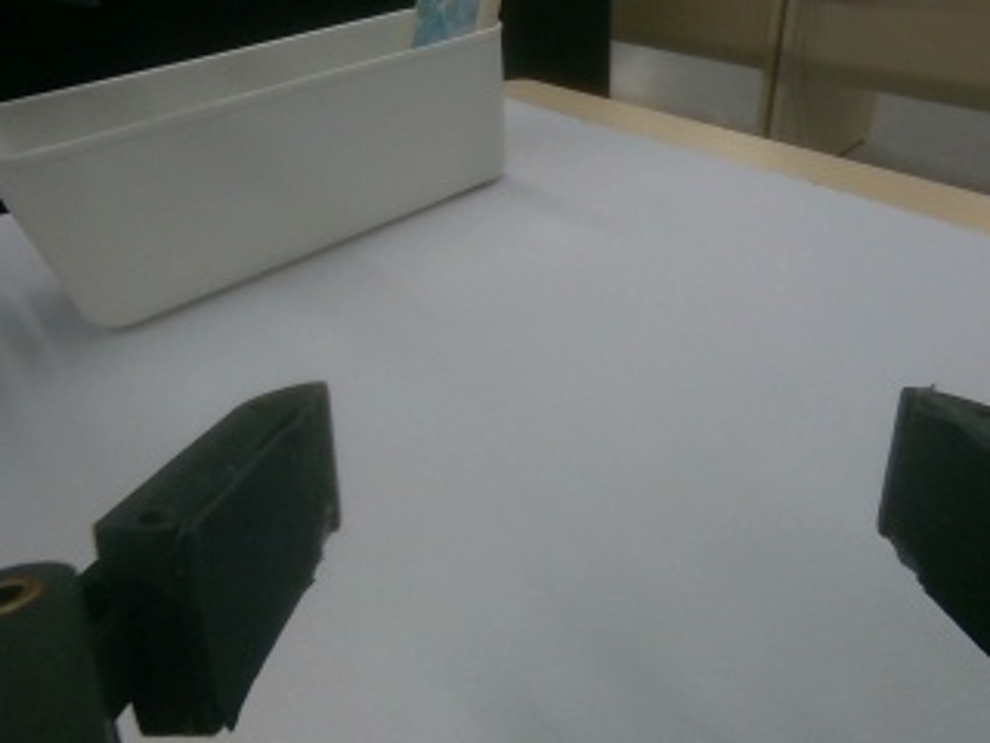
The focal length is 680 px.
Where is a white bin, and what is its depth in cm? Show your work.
Location: (245, 171)
Edge pixels: (20, 224), (502, 112)
Span in pixels = sqrt((502 - 20)^2 + (224 - 112)^2) = 495 px
Real span ≈ 25.6 cm
Distance = focal length * real span / span in pixels = 680 * 25.6 / 495 = 35.2 cm
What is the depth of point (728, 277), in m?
0.342
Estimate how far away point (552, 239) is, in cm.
38.3
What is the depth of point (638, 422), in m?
0.265
